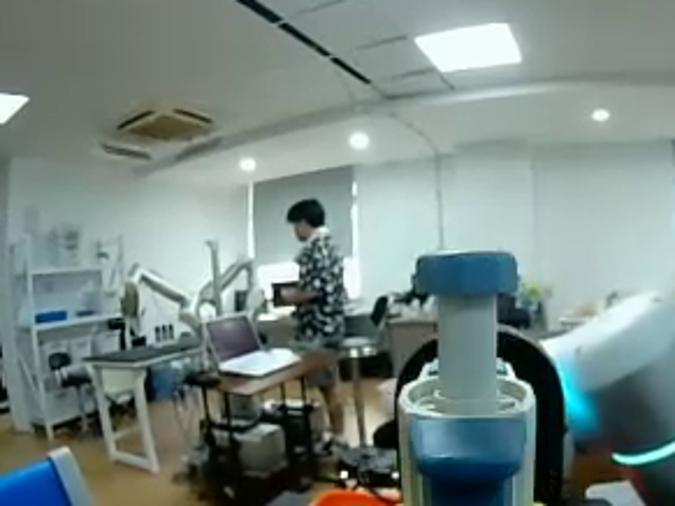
Q: whether pixel (671,210) is farther from the viewer than pixel (648,89)
A) No B) Yes
A: B
Q: Distance from pixel (114,117) to pixel (671,210)?
A) 5.3 ft B) 7.9 ft C) 17.9 ft D) 11.9 ft
A: C
Q: How much larger is the depth of pixel (114,117) than that of pixel (270,61)?
A) 1.0 ft B) 3.6 ft C) 1.9 ft D) 6.6 ft
A: C
Q: Find the depth of pixel (105,275).
A) 30.1 ft B) 16.0 ft C) 8.6 ft
A: B
